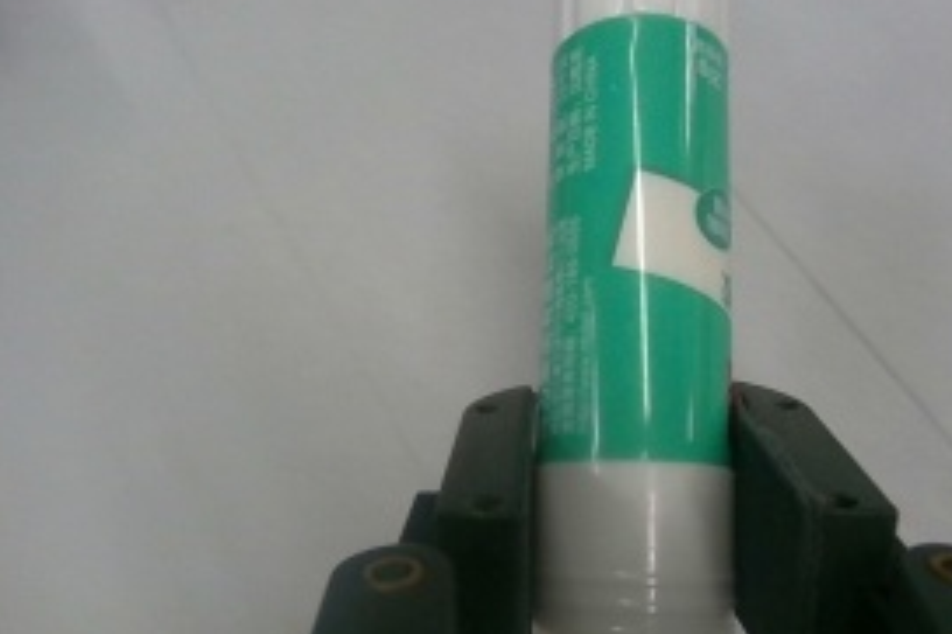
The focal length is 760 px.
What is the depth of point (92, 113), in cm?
21.1
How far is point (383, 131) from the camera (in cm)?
19.1
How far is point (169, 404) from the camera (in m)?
0.180
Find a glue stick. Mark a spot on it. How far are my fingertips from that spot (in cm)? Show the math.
Where the fingertips would meet: at (621, 464), depth ≈ 11.2 cm
Glue stick: at (631, 443), depth ≈ 7.7 cm
Ahead = object depth − fingertip depth = 7.7 − 11.2 = -3.5 cm
Right of the fingertips ≈ -0.2 cm
Down from the fingertips ≈ -0.5 cm
Straight-line distance = √(ahead² + right² + down²) = √((-3.5)² + (-0.2)² + (-0.5)²) = 3.5 cm
